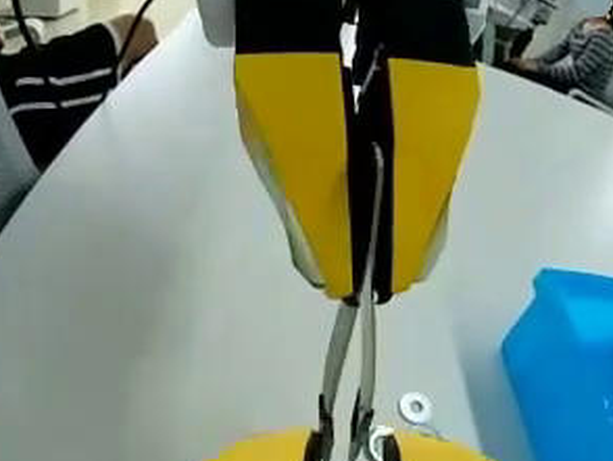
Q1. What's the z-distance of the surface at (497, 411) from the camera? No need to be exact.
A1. 18 cm

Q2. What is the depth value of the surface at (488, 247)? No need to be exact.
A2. 29 cm

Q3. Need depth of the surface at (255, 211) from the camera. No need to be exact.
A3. 26 cm

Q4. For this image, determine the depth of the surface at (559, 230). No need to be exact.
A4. 33 cm

